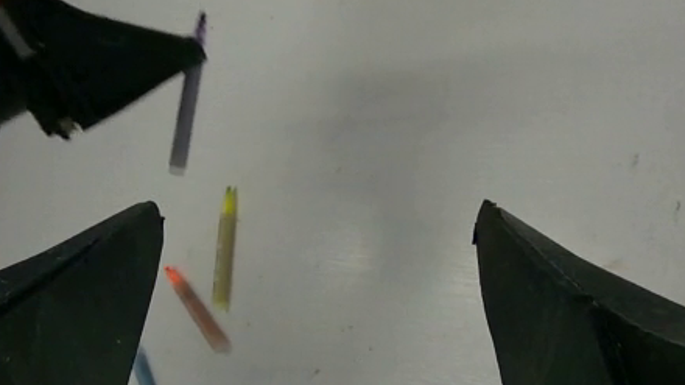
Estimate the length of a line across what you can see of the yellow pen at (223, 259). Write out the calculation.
Physical size ≈ 10.4 cm
Endpoints: (220, 307), (229, 187)
Apparent size = √((229 - 220)² + (307 - 187)²) = 120 px
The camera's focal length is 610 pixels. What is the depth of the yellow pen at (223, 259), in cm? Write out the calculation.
Distance = focal length · physical size / apparent size = 610 · 10.4 / 120 = 52.9 cm
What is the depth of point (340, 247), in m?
0.466
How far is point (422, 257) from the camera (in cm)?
42.3
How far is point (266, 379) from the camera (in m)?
0.469
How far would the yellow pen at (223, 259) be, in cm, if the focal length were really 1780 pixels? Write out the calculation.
Distance = focal length · physical size / apparent size = 1780 · 10.4 / 120 = 154.3 cm
